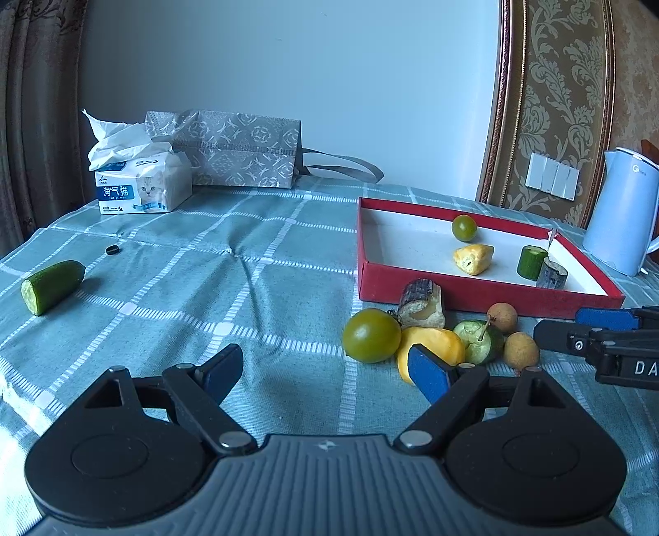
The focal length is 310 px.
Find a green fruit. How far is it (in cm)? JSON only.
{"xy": [371, 335], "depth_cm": 17.7}
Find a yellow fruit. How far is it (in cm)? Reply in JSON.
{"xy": [442, 343], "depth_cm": 17.2}
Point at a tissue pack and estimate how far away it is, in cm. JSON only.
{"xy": [156, 183], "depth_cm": 35.5}
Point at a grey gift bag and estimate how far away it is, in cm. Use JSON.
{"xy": [230, 149], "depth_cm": 46.7}
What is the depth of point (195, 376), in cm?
9.6
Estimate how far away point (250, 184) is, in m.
0.468
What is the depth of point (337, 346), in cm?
20.1
